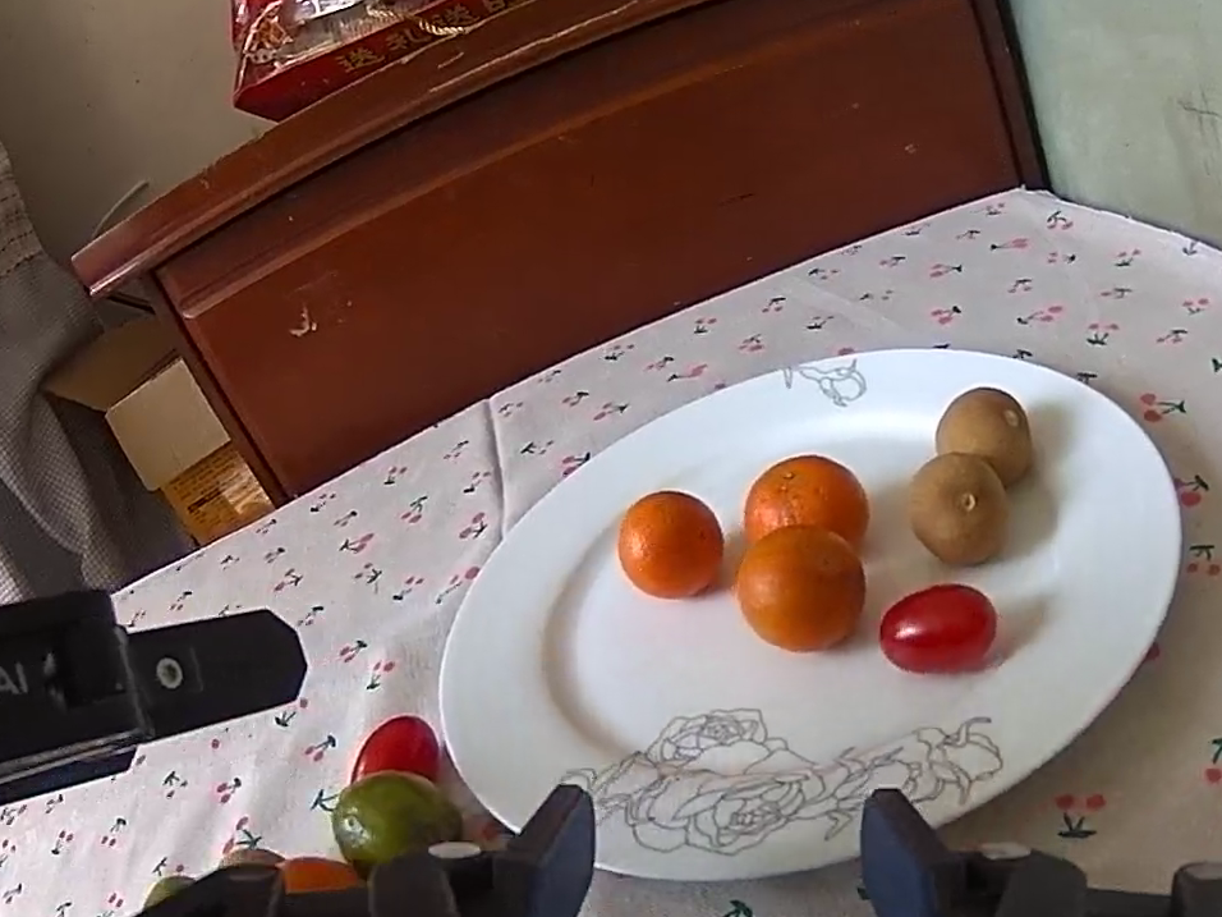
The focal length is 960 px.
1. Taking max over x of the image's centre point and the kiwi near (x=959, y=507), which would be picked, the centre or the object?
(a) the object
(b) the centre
a
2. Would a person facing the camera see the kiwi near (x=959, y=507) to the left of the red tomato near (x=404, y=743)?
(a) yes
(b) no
a
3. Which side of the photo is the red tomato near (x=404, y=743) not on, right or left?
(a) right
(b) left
a
